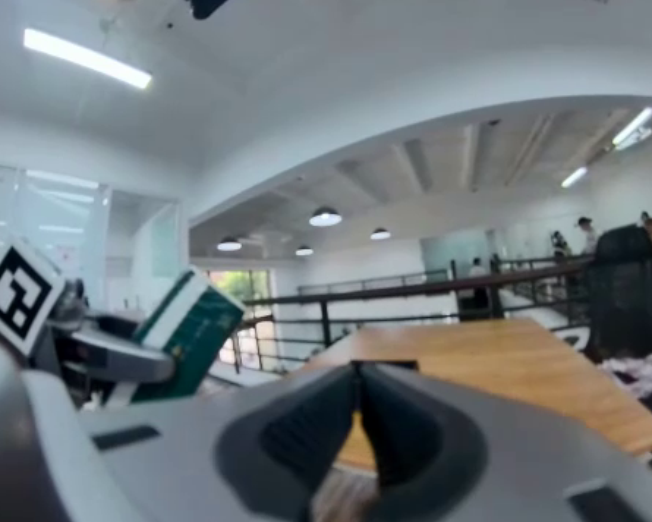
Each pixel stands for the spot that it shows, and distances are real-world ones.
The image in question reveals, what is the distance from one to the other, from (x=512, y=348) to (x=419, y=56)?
7.122 feet

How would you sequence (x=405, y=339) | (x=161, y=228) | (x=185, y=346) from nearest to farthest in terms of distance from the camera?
(x=185, y=346)
(x=405, y=339)
(x=161, y=228)

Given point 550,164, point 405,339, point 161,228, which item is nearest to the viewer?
point 405,339

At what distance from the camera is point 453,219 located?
5.708m

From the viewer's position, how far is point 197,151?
9.980ft

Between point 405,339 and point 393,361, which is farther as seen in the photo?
point 405,339

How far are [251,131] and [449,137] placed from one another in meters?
3.681

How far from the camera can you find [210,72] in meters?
2.097

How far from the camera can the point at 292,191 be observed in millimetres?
5393

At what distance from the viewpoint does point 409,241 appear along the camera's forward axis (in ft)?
20.791

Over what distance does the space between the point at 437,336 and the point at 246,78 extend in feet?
11.963

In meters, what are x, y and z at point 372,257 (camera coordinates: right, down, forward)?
(1.485, -0.117, 6.875)

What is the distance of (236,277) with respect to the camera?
23.215 ft

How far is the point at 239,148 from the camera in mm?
2453

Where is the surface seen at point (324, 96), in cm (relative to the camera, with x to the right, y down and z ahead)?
(-5.7, -156.2, 181.1)

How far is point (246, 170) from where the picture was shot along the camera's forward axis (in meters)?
2.293

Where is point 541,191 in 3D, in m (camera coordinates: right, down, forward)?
(5.999, -1.994, 4.308)

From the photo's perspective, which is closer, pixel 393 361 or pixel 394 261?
pixel 393 361

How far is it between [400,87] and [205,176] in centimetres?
268.2

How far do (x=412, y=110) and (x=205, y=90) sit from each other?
2.704 meters

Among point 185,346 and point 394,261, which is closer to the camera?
point 185,346

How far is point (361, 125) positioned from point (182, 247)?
2658 millimetres

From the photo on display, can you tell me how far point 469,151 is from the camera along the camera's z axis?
3775 mm
